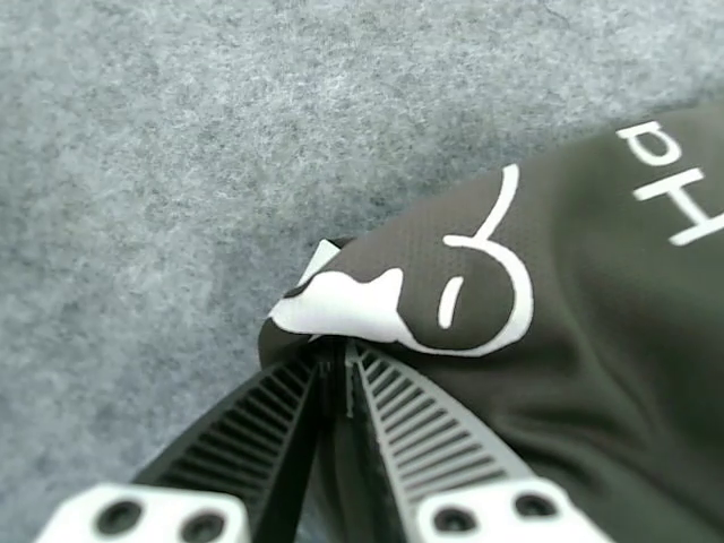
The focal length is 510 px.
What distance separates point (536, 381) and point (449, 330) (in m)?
0.026

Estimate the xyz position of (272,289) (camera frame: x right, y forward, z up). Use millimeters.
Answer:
(-23, 146, -6)

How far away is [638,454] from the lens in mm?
122

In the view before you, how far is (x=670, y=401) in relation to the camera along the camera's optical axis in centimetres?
12.1

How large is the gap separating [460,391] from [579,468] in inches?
1.25

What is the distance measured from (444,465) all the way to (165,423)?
81mm

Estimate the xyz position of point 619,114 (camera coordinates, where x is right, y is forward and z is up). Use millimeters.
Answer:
(85, 166, 49)

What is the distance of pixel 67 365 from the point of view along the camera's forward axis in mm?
137

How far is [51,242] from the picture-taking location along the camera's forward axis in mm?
145

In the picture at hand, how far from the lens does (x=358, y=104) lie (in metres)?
0.162

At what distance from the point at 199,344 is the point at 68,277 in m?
0.041

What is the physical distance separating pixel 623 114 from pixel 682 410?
94 mm

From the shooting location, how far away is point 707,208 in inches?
4.85

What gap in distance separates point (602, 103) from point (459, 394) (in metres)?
0.109

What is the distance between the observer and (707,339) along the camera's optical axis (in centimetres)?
11.5

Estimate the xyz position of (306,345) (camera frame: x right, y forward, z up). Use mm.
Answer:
(-11, 122, -19)

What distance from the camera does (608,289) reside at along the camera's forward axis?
120 millimetres

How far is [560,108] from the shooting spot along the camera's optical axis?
166 mm
